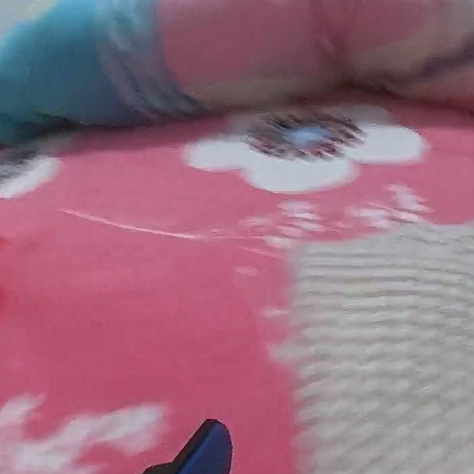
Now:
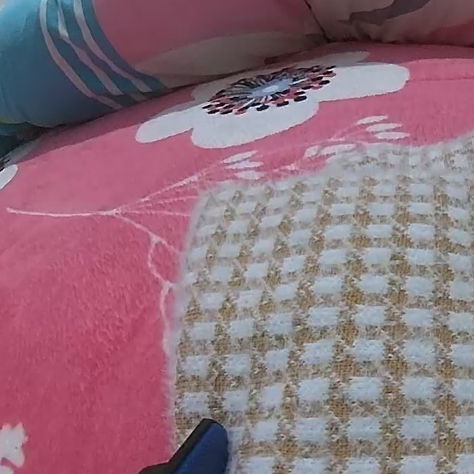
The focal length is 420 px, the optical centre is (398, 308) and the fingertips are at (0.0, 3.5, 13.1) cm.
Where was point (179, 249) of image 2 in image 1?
[271, 287]
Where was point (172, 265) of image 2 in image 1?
[262, 297]
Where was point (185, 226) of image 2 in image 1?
[273, 267]
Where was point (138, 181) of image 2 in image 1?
[205, 210]
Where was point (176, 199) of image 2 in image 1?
[248, 236]
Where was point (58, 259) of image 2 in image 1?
[147, 272]
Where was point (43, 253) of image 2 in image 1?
[132, 264]
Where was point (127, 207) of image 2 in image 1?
[204, 236]
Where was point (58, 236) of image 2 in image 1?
[142, 250]
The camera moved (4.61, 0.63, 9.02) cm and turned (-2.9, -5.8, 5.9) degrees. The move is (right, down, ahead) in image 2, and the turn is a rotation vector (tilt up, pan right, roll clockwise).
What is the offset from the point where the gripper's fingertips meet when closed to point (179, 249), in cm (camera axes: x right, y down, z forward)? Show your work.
Same point in image 1: (271, 287)
Lens distortion: too large to triangulate
Estimated depth ≈ 17.5 cm
Right of the camera ≈ -10.2 cm
Down from the camera ≈ -2.7 cm
Offset = (right, down, depth) - fingertips = (-10.2, -2.7, 17.5) - (0.0, 3.5, 13.1) = (-10.2, -6.2, 4.4) cm
Is that point where the fingertips would close? no
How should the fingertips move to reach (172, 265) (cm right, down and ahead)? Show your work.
Same point in image 1: (262, 297)
Lens distortion: too large to triangulate
Estimated depth ≈ 16.8 cm
Right of the camera ≈ -10.1 cm
Down from the camera ≈ -1.9 cm
Offset = (right, down, depth) - fingertips = (-10.1, -1.9, 16.8) - (0.0, 3.5, 13.1) = (-10.1, -5.4, 3.7) cm
Is that point where the fingertips would close? no
